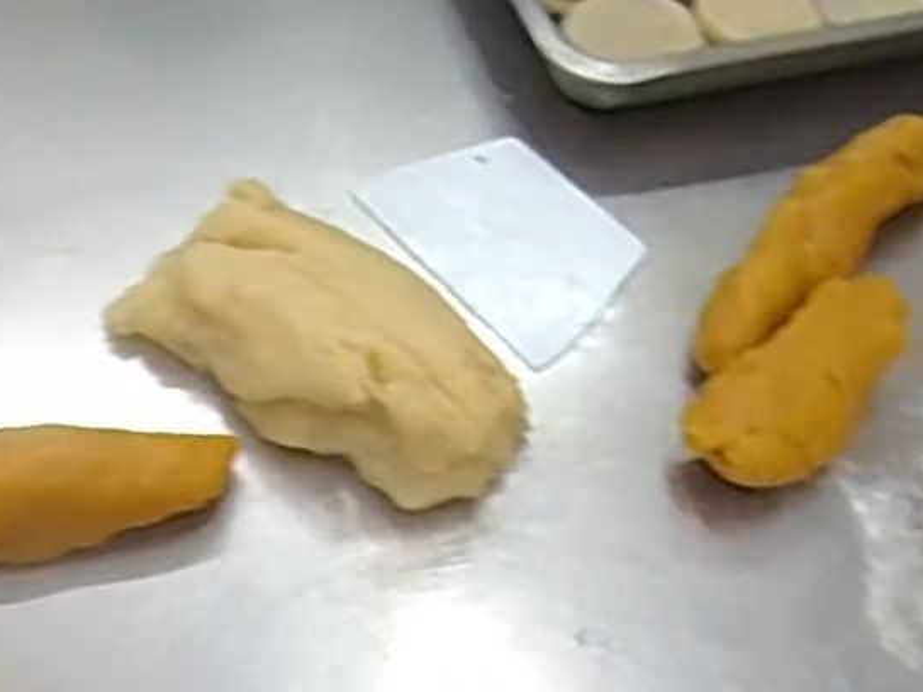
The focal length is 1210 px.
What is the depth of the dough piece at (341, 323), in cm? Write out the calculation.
Opposite edges: (179, 243), (507, 468)
Actual span ≈ 15.9 cm
Span in the image = √((507 - 179)² + (468 - 243)²) = 398 px
Depth = focal length · actual span / span in the image = 1210 · 15.9 / 398 = 48.3 cm
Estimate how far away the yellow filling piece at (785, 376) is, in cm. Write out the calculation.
Opposite edges: (708, 465), (907, 304)
Actual span ≈ 10.1 cm
Span in the image = √((907 - 708)² + (465 - 304)²) = 256 px
Depth = focal length · actual span / span in the image = 1210 · 10.1 / 256 = 47.7 cm
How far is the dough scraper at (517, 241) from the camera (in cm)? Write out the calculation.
Opposite edges: (385, 171), (573, 346)
Actual span ≈ 11.7 cm
Span in the image = √((573 - 385)² + (346 - 171)²) = 257 px
Depth = focal length · actual span / span in the image = 1210 · 11.7 / 257 = 55.1 cm
